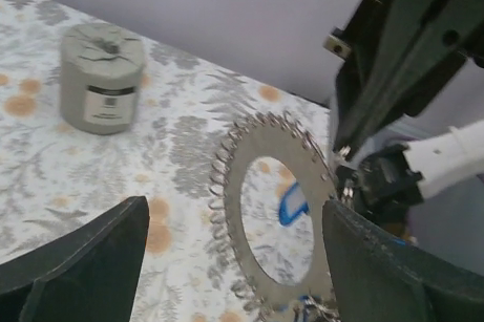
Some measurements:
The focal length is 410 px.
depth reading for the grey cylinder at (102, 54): 52 centimeters
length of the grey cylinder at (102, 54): 15 centimeters
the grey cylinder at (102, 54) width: 10 centimeters
